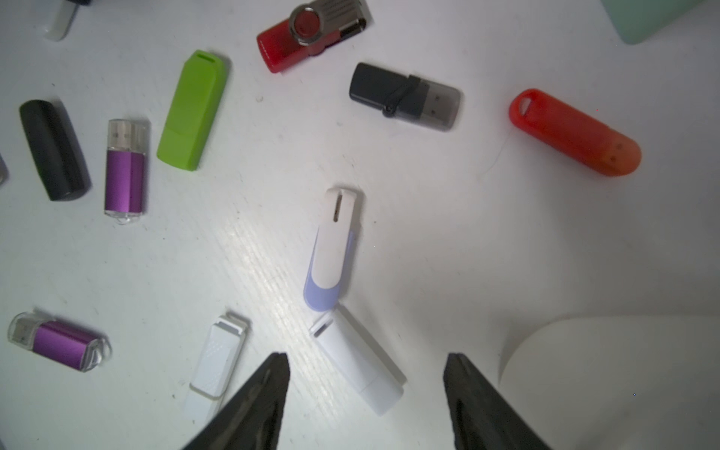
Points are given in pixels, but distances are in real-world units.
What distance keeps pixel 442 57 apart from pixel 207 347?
7.39 inches

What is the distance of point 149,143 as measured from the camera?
14.0 centimetres

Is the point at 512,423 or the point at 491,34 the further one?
the point at 491,34

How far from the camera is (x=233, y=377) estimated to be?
0.14m

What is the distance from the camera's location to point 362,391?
132 mm

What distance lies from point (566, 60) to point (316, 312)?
174 mm

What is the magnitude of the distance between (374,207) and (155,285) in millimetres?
131

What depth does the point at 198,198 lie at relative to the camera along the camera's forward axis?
0.457 ft

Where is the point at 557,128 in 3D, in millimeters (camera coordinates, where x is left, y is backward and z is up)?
(-93, -119, 42)

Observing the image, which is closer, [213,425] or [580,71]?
[213,425]

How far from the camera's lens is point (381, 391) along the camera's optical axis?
13.3 centimetres

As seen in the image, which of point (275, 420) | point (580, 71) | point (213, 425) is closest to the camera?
point (213, 425)

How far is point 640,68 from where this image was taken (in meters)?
0.12

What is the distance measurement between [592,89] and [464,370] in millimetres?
139

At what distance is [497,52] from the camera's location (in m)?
0.13

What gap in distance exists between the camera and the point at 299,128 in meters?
0.13

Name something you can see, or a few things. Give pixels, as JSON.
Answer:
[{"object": "white storage box", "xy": [604, 370]}]

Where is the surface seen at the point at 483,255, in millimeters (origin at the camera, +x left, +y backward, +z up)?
(-63, -129, -15)
